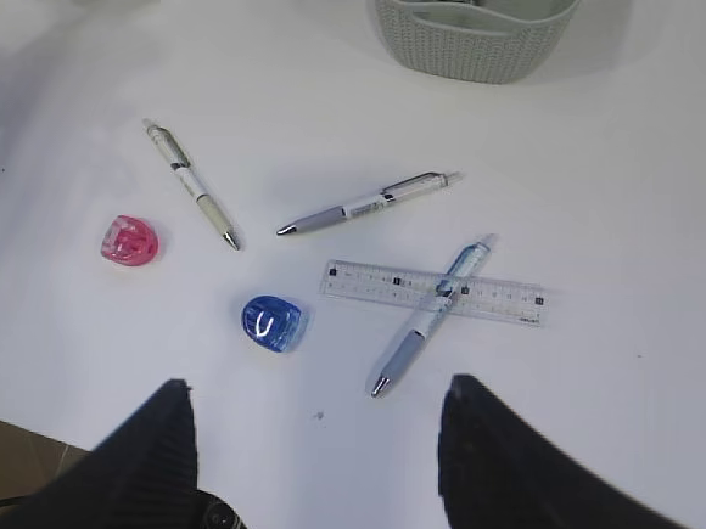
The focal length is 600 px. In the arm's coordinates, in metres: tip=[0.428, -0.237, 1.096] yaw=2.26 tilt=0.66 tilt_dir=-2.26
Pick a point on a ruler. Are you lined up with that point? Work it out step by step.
Ruler: at (517, 303)
Going straight down, the gripper lands at: (369, 400)
Error right in the image ≈ 0.107 m
Error up in the image ≈ 0.066 m
Image right, in the arm's axes = (cos(yaw), sin(yaw)) = (cos(2.26), sin(2.26)) = (-0.636, 0.772)
Image up, in the arm's axes = (-sin(yaw), cos(yaw)) = (-0.772, -0.636)
Move = error right × image right + error up × image up = 0.107 × (-0.636, 0.772) + 0.066 × (-0.772, -0.636) = (-0.119, 0.041) m
Target = tip + move = (0.428, -0.237) + (-0.119, 0.041) = (0.309, -0.196) m
Distance to move = √((-0.119)² + 0.041²) = 0.126 m
Lined up (within 0.02 m)? 0.126 ≥ 0.02, so no
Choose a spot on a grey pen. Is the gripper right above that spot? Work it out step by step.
Grey pen: at (161, 136)
Going straight down, the gripper lands at: (369, 400)
Error right in the image ≈ -0.171 m
Error up in the image ≈ 0.219 m
Image right, in the arm's axes = (cos(yaw), sin(yaw)) = (cos(2.26), sin(2.26)) = (-0.636, 0.772)
Image up, in the arm's axes = (-sin(yaw), cos(yaw)) = (-0.772, -0.636)
Move = error right × image right + error up × image up = -0.171 × (-0.636, 0.772) + 0.219 × (-0.772, -0.636) = (-0.060, -0.271) m
Target = tip + move = (0.428, -0.237) + (-0.060, -0.271) = (0.368, -0.508) m
Distance to move = √((-0.060)² + (-0.271)²) = 0.278 m
Lined up (within 0.02 m)? 0.278 ≥ 0.02, so no
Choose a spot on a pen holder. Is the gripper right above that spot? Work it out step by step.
Pen holder: at (485, 41)
Going straight down, the gripper lands at: (369, 400)
Error right in the image ≈ 0.088 m
Error up in the image ≈ 0.247 m
Image right, in the arm's axes = (cos(yaw), sin(yaw)) = (cos(2.26), sin(2.26)) = (-0.636, 0.772)
Image up, in the arm's axes = (-sin(yaw), cos(yaw)) = (-0.772, -0.636)
Move = error right × image right + error up × image up = 0.088 × (-0.636, 0.772) + 0.247 × (-0.772, -0.636) = (-0.247, -0.089) m
Target = tip + move = (0.428, -0.237) + (-0.247, -0.089) = (0.181, -0.326) m
Distance to move = √((-0.247)² + (-0.089)²) = 0.263 m
Lined up (within 0.02 m)? 0.263 ≥ 0.02, so no
